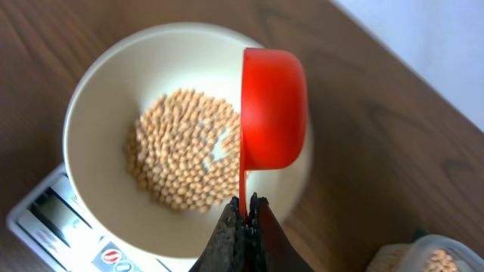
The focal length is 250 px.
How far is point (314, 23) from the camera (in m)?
0.346
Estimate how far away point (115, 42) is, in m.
0.281
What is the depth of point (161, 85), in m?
0.222
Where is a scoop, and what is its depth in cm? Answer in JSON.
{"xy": [274, 93], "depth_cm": 9.4}
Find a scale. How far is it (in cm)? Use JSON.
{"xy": [49, 220], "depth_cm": 21.3}
